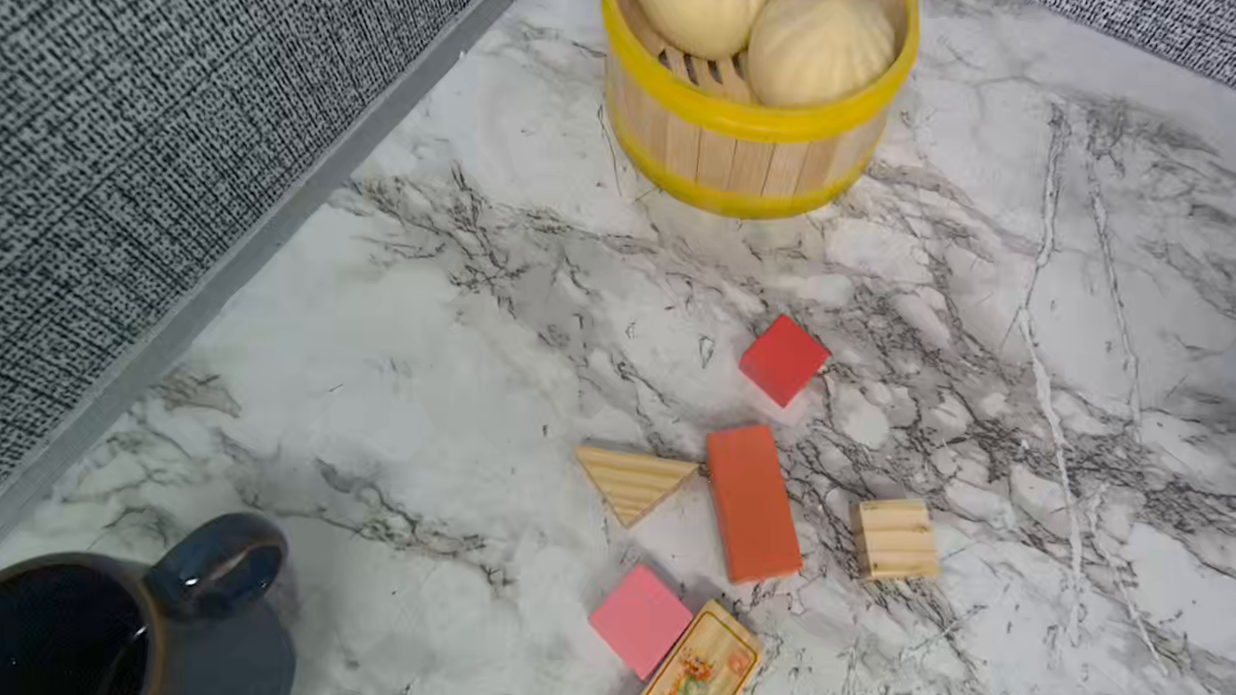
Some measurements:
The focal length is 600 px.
Straight-line distance, the tan cube located at x=896, y=538 to the yellow steamer located at x=744, y=155: 179 mm.
As for the dark mug and the tabletop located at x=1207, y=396, the farther away is the tabletop.
The photo places the pink cube located at x=642, y=621 at a depth of 233 mm.
The distance from the camera to the tan triangle is 254 mm.
The camera is separated from the red cube located at x=784, y=358 by 281 mm.
